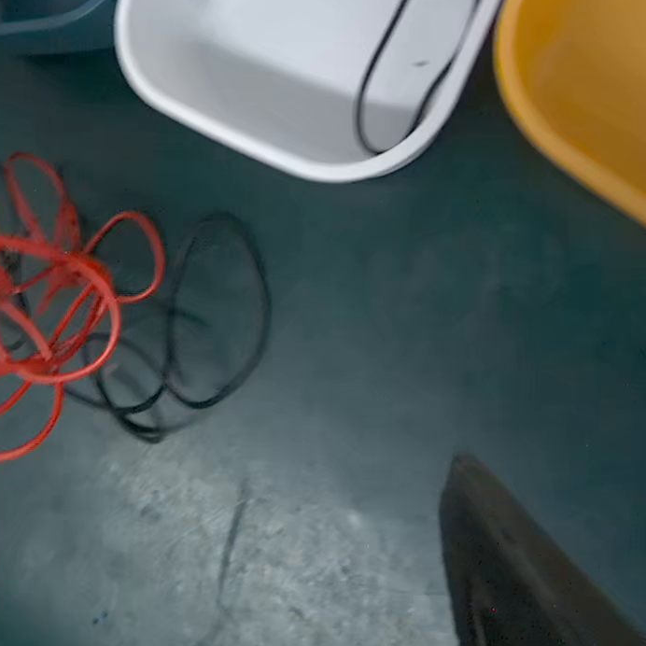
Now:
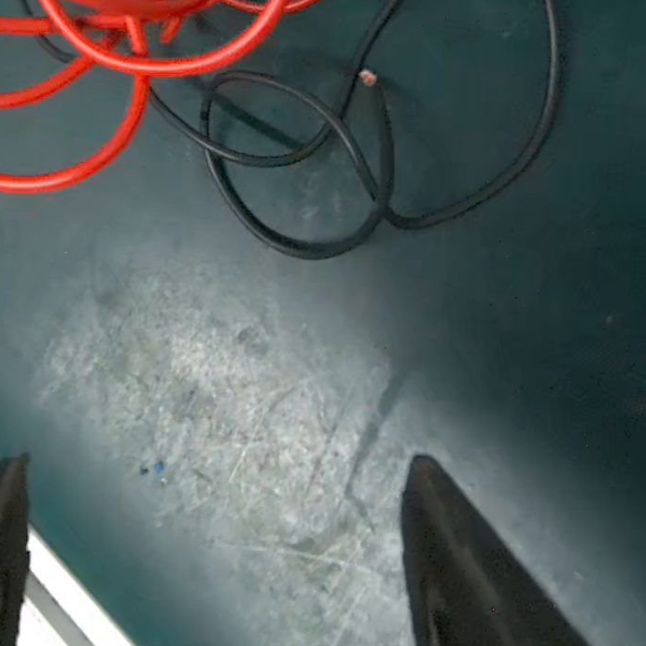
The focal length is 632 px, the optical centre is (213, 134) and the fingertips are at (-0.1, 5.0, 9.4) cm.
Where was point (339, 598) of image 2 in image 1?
out of view
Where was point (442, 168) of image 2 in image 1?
[220, 366]
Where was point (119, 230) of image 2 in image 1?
[56, 454]
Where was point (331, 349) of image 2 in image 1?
[196, 507]
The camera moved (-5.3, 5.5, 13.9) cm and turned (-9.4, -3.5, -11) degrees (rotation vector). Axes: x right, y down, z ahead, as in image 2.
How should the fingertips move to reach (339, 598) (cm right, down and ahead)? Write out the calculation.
In image 1: out of view, so can't triangulate
Estimated depth ~ 18.1 cm
Right of the camera ~ 3.6 cm
Down from the camera ~ 12.5 cm
From the fingertips = (right, down, depth) - fingertips = (3.6, 12.5, 18.1) - (-0.1, 5.0, 9.4) = (3.7, 7.5, 8.7) cm
Would the fingertips close on that exact spot? no
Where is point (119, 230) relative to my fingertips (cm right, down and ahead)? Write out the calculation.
In image 1: (56, 454)
Lens distortion: small, but non-square pixels can throw off triangulation
Estimated depth ~ 22.8 cm
Right of the camera ~ -3.4 cm
Down from the camera ~ 3.2 cm
From the fingertips = (right, down, depth) - fingertips = (-3.4, 3.2, 22.8) - (-0.1, 5.0, 9.4) = (-3.3, -1.8, 13.4) cm
Would the fingertips close on that exact spot? no
